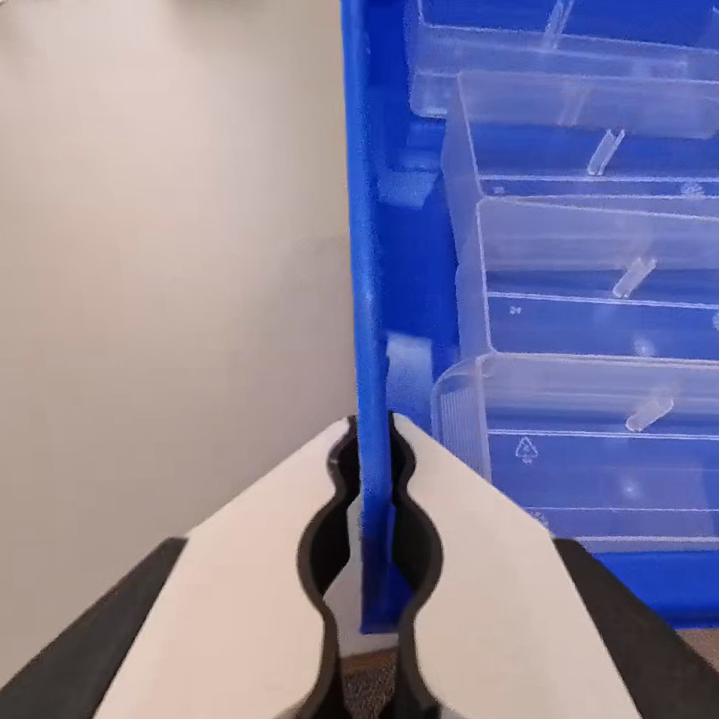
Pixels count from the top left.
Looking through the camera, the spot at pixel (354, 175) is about 14.6 centimetres away.
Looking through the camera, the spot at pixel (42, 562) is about 23.8 centimetres away.
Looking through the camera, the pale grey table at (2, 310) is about 32.8 centimetres away.
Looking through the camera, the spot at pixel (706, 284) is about 24.2 centimetres away.
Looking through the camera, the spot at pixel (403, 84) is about 27.9 centimetres away.
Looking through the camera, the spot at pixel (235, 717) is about 6.2 centimetres away.
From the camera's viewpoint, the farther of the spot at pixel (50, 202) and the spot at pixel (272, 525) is the spot at pixel (50, 202).
